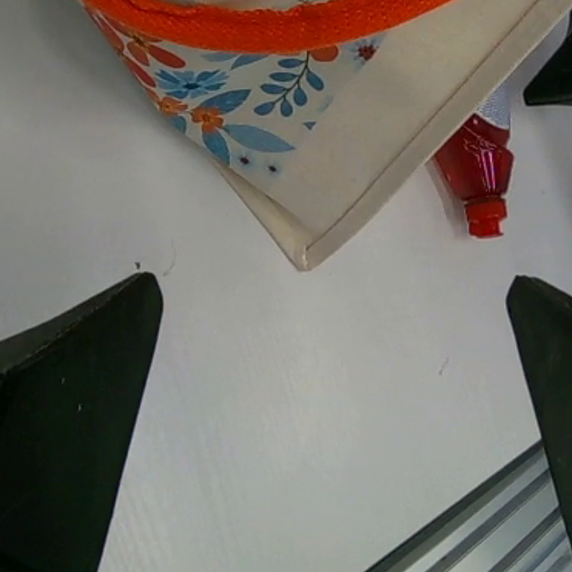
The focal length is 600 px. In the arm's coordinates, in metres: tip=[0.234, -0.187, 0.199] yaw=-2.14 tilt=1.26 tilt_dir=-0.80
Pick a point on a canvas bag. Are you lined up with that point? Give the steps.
Canvas bag: at (315, 2)
Spot straight below the gripper: (111, 351)
Error right in the picture ≈ 0.011 m
Error up in the picture ≈ 0.111 m
Picture right, in the arm's axes = (cos(yaw), sin(yaw)) = (cos(-2.14), sin(-2.14)) = (-0.539, -0.842)
Picture up, in the arm's axes = (-sin(yaw), cos(yaw)) = (0.842, -0.539)
Move = error right · picture right + error up · picture up = 0.011 · (-0.539, -0.842) + 0.111 · (0.842, -0.539) = (0.088, -0.069) m
Target = tip + move = (0.234, -0.187) + (0.088, -0.069) = (0.322, -0.256) m
Distance to move = √(0.088² + (-0.069)²) = 0.112 m
Lined up (within 0.02 m)? 0.112 ≥ 0.02, so no
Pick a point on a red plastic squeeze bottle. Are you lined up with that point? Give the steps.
Red plastic squeeze bottle: at (475, 161)
Spot straight below the gripper: (111, 351)
Error right in the picture ≈ 0.231 m
Error up in the picture ≈ 0.150 m
Picture right, in the arm's axes = (cos(yaw), sin(yaw)) = (cos(-2.14), sin(-2.14)) = (-0.539, -0.842)
Picture up, in the arm's axes = (-sin(yaw), cos(yaw)) = (0.842, -0.539)
Move = error right · picture right + error up · picture up = 0.231 · (-0.539, -0.842) + 0.150 · (0.842, -0.539) = (0.002, -0.275) m
Target = tip + move = (0.234, -0.187) + (0.002, -0.275) = (0.236, -0.462) m
Distance to move = √(0.002² + (-0.275)²) = 0.275 m
Lined up (within 0.02 m)? 0.275 ≥ 0.02, so no
